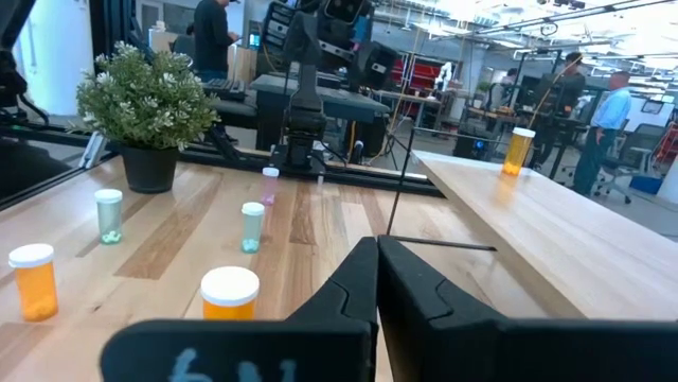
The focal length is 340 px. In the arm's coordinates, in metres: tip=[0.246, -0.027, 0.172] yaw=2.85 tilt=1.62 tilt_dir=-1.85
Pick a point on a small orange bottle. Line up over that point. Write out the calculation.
Small orange bottle: pixel (32, 256)
Spot straight below the gripper: below the image
Offset right in the image ≈ -0.240 m
Offset up in the image ≈ 0.143 m
Image right, in the arm's axes = (cos(yaw), sin(yaw)) = (cos(2.85), sin(2.85)) = (-0.958, 0.287)
Image up, in the arm's axes = (-sin(yaw), cos(yaw)) = (-0.287, -0.958)
Move = offset right × image right + offset up × image up = -0.240 × (-0.958, 0.287) + 0.143 × (-0.287, -0.958) = (0.189, -0.206) m
Goal = tip + move = (0.246, -0.027) + (0.189, -0.206) = (0.435, -0.233) m
Length of the move = √(0.189² + (-0.206)²) = 0.280 m
Lined up already (within 0.02 m)? 0.280 ≥ 0.02, so no
